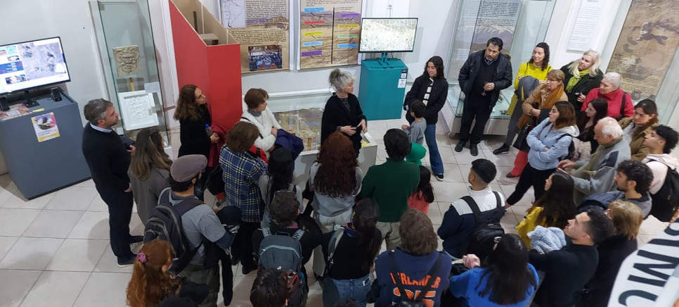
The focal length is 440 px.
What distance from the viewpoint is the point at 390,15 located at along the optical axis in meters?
6.79

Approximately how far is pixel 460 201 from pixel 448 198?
2271 millimetres

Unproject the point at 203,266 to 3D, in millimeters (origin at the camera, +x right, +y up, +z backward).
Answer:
(-891, -739, -2885)

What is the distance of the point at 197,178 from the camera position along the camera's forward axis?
108 inches

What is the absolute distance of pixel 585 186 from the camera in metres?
3.81

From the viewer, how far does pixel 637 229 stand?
8.98 ft

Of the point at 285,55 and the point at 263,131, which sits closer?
the point at 263,131

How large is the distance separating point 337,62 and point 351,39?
0.41 metres

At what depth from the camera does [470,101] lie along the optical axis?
19.4 ft

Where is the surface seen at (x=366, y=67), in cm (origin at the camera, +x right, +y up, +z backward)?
(42, 132, -676)

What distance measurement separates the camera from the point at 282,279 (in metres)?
2.23

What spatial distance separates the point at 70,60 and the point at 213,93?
84.7 inches

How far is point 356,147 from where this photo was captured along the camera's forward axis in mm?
4766

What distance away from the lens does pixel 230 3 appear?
5926mm

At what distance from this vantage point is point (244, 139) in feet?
10.6

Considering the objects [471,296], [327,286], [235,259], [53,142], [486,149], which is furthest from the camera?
[486,149]

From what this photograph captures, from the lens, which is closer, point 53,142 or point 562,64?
point 53,142

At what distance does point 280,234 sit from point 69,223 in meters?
3.05

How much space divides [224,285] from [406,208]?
1483 millimetres

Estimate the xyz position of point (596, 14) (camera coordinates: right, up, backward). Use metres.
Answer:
(3.83, 2.07, -6.57)

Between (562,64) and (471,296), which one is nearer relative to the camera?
(471,296)

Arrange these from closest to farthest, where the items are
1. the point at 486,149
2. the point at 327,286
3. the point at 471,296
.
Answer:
the point at 471,296 < the point at 327,286 < the point at 486,149

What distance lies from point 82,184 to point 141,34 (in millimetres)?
1876
